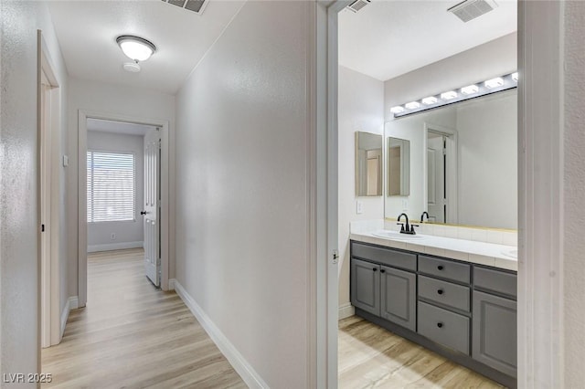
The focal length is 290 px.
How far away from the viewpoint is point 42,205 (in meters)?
2.37

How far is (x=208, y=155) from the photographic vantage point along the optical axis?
2623 millimetres

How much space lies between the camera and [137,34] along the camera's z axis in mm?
2350

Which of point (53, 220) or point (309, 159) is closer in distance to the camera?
point (309, 159)

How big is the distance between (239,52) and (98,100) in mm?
2274

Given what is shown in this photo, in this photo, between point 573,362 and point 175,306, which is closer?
point 573,362

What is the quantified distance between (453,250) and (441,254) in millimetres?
96

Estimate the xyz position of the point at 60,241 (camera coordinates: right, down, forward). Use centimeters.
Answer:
(-207, 42, 257)

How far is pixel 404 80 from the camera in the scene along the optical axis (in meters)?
3.04

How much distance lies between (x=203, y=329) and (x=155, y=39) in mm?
2593

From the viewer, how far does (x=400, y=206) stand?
10.1 ft

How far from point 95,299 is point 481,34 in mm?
4692

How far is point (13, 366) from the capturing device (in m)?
1.15

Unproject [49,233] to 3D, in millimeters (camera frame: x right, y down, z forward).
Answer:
(-2027, 325, 2400)

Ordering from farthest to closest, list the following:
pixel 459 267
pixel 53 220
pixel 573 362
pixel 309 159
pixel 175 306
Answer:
pixel 175 306
pixel 53 220
pixel 459 267
pixel 309 159
pixel 573 362

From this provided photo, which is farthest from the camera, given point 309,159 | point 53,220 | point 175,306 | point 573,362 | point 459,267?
point 175,306

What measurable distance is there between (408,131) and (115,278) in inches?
175

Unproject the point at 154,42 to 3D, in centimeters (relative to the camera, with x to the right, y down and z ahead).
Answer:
(-118, -130, 246)

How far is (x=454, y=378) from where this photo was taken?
1.96 metres

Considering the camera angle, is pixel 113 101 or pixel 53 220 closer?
pixel 53 220

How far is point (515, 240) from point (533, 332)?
2.02m

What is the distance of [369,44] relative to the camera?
244cm

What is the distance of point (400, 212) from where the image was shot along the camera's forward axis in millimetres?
3076
